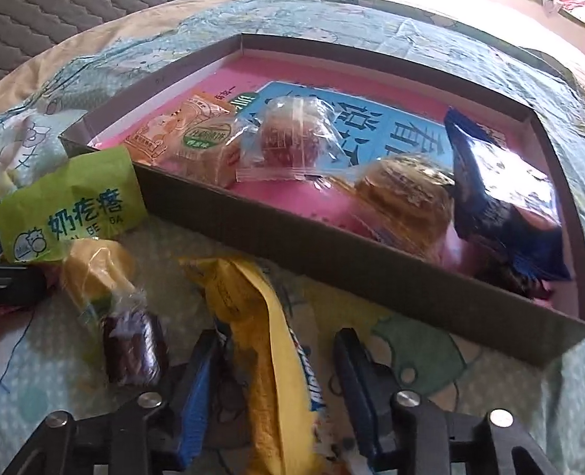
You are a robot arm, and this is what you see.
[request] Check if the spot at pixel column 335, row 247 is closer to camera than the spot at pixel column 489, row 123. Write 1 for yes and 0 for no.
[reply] 1
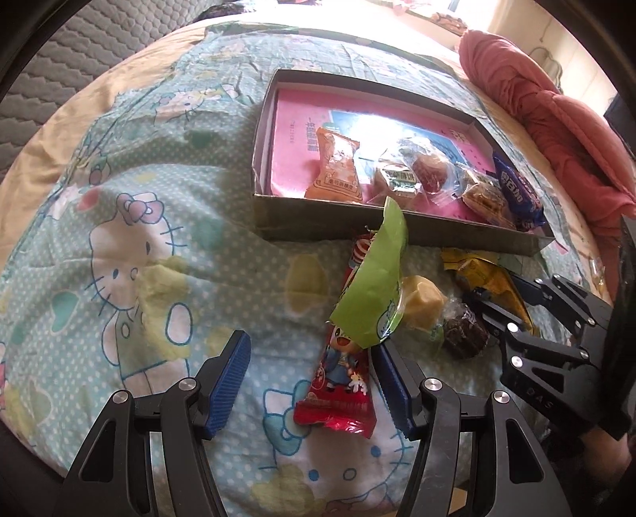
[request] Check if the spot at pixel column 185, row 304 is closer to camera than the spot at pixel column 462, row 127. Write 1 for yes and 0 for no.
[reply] 1
